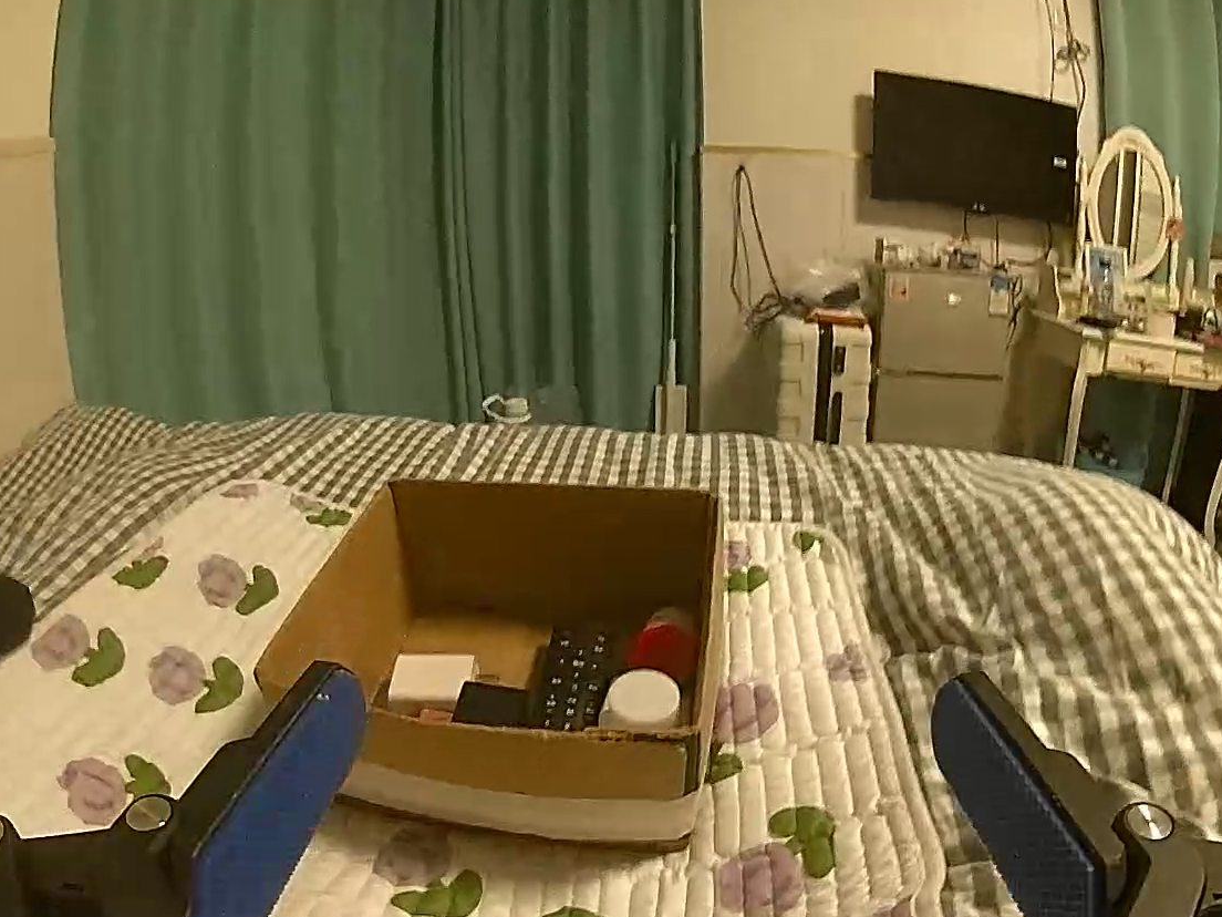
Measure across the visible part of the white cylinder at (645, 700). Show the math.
Actual size ~ 3.4 cm
Edge pixels: (605, 697), (680, 703)
Size in pixels = sqrt((680 - 605)**2 + (703 - 697)**2) = 75 px
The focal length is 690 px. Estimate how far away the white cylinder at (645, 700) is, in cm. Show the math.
Distance = focal length * actual size / size in pixels = 690 * 3.4 / 75 = 31.3 cm
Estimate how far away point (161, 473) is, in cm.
50.8
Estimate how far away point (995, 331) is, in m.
1.812
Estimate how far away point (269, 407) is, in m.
1.420
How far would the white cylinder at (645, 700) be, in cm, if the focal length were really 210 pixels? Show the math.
Distance = focal length * actual size / size in pixels = 210 * 3.4 / 75 = 9.5 cm
